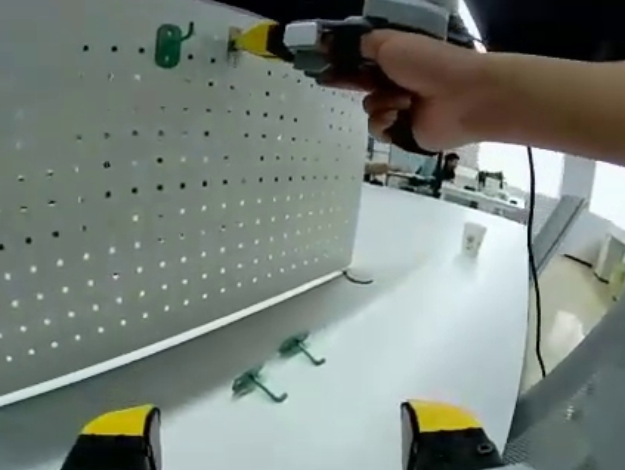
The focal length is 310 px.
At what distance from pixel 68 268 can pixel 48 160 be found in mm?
95

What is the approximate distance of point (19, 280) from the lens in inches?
6.67

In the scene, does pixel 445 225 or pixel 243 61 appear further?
pixel 445 225

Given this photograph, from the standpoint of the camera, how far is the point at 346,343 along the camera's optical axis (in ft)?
1.216

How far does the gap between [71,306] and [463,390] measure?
41.5cm

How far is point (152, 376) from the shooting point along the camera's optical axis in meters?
0.262

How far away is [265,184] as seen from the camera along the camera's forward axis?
0.370 metres

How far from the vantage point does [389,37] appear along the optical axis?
0.179 meters

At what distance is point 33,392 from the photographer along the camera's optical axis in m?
0.181

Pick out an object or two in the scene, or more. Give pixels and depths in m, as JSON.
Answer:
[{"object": "paper cup", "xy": [473, 237], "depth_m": 0.805}, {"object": "white pegboard mounting plate", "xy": [96, 182], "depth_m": 0.213}]

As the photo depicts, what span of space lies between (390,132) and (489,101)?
0.096 m

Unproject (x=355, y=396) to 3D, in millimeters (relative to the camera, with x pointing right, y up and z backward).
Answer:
(46, -160, -281)

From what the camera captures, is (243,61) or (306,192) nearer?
(243,61)

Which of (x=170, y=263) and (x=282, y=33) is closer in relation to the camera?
(x=282, y=33)

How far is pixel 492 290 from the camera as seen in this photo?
587 millimetres

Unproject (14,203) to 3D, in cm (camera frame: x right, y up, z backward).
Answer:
(-22.5, 3.2, -15.6)

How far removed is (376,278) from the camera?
575 millimetres

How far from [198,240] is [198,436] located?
0.646 ft
